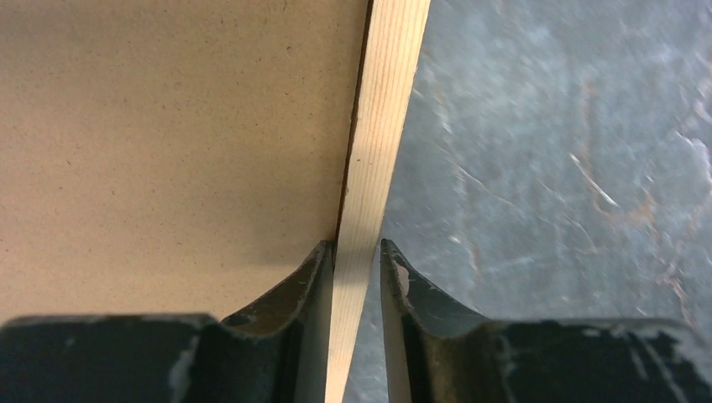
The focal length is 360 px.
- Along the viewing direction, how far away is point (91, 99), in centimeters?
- 12.1 centimeters
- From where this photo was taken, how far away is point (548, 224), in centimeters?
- 15.5 centimeters
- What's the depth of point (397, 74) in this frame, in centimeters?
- 10.8 centimeters
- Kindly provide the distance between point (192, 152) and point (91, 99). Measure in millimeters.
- 35 millimeters
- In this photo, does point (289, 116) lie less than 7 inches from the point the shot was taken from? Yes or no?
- Yes
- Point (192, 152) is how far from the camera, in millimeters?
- 131 millimeters
